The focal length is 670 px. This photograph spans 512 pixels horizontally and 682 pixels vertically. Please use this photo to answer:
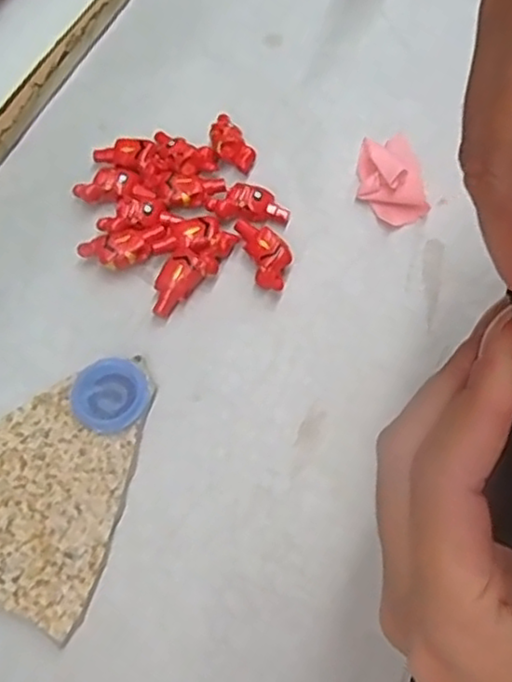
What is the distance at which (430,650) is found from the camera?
5.75 inches

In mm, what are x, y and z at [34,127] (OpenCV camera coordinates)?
(-116, -113, 348)

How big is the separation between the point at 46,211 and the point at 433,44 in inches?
8.91

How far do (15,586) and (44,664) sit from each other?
2.7 centimetres

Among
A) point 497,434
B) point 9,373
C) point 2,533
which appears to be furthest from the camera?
point 9,373

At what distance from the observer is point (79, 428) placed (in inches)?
10.63

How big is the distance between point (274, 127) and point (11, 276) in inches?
5.80

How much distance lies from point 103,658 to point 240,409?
98mm

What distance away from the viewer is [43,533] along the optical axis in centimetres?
25.4

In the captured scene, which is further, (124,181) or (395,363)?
(124,181)

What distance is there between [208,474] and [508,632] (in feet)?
0.47

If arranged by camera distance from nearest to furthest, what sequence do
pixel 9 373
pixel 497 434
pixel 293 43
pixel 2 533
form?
pixel 497 434 → pixel 2 533 → pixel 9 373 → pixel 293 43

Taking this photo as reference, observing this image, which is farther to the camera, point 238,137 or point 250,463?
point 238,137

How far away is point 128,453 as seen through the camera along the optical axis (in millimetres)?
265

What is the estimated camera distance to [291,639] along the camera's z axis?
0.779 ft

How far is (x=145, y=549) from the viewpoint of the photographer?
0.842ft

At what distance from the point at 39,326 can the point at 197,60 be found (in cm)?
17.2

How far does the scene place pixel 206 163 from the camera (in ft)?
1.05

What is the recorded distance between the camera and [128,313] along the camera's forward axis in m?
0.30

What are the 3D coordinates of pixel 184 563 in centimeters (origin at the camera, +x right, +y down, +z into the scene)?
(-2.6, 8.0, 25.5)

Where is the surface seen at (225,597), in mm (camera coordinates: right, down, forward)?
(-10, 90, 247)

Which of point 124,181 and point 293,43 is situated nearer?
point 124,181

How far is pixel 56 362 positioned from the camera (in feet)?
0.94
